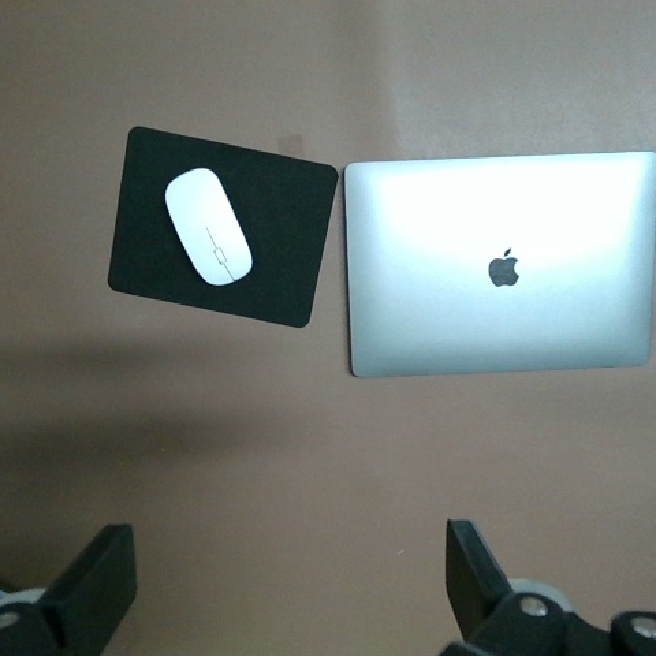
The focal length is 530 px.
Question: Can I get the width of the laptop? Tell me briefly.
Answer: Something like 212 mm.

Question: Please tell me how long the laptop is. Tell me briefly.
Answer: That's around 305 mm.

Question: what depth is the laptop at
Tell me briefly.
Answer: About 522 mm.

